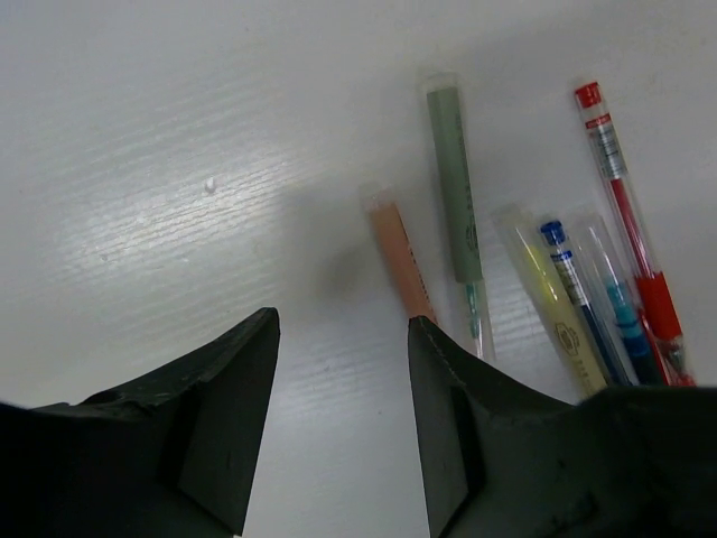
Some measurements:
Would the gripper still be short of the grey-green pen at (x=441, y=90) after advancing 5 centimetres in the direction it points? Yes or no? Answer: Yes
Estimate the left/right move needed to align the gripper with the blue pen at (x=558, y=246). Use a full sentence. Answer: Seen from the wrist camera, the blue pen at (x=558, y=246) is offset from the fingertips by 8.8 centimetres to the right.
I need to center on the grey-green pen at (x=441, y=90). Shift left or right? Use a full sentence. Answer: Relative to my fingers, the grey-green pen at (x=441, y=90) is on my right.
Along the approach direction, how far is the blue pen at (x=558, y=246) past the fingertips? Use a full sentence. Answer: Looking down the gripper's axis, the fingertips are behind the blue pen at (x=558, y=246) by 4.2 centimetres.
